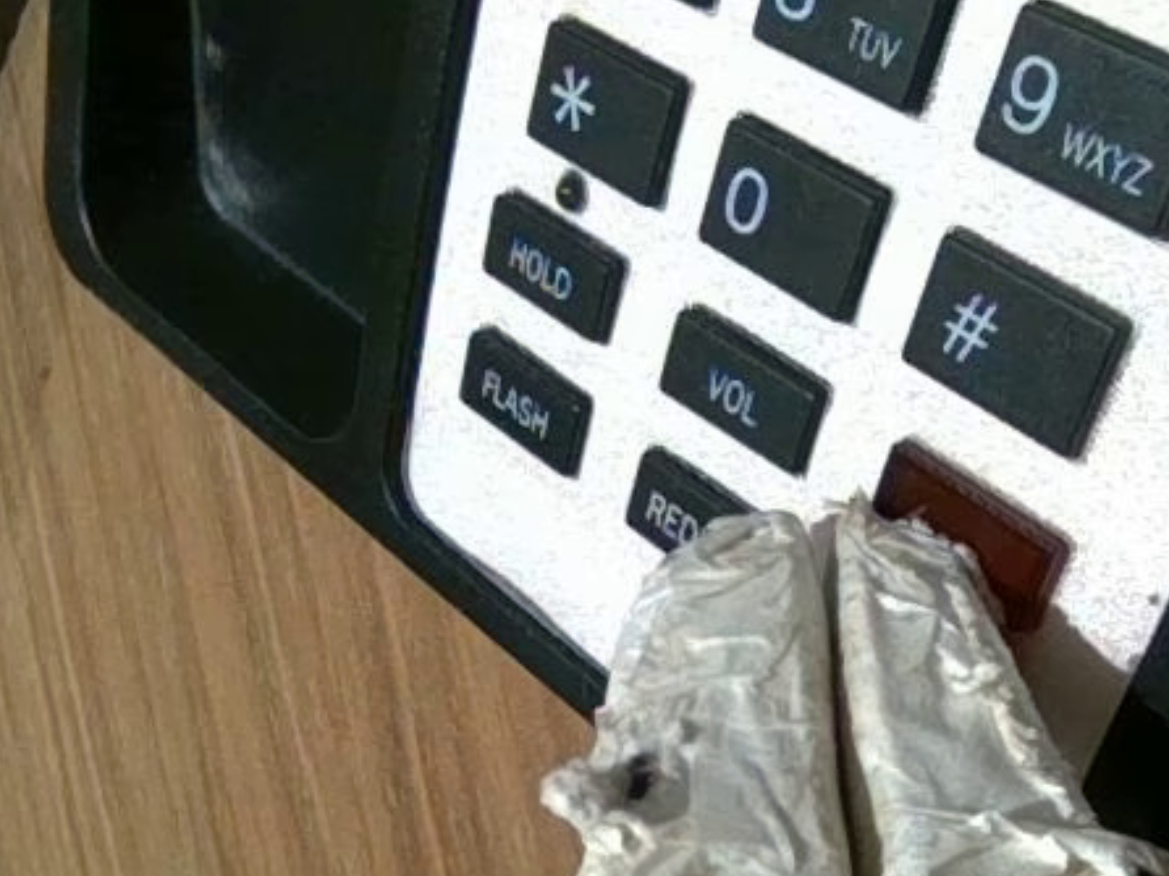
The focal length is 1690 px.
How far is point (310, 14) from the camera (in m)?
0.165
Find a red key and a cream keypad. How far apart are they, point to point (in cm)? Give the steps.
Red key: pixel (973, 525), depth: about 11.7 cm
Cream keypad: pixel (876, 87), depth: about 11.3 cm
Difference in the image plane: about 3.0 cm
Depth difference = 11.7 - 11.3 = 0.4 cm
Distance = sqrt(difference in the image plane^2 + depth difference^2) = sqrt(3.0^2 + 0.4^2) = 3.0 cm
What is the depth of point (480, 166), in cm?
14.4
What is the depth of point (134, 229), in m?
0.194
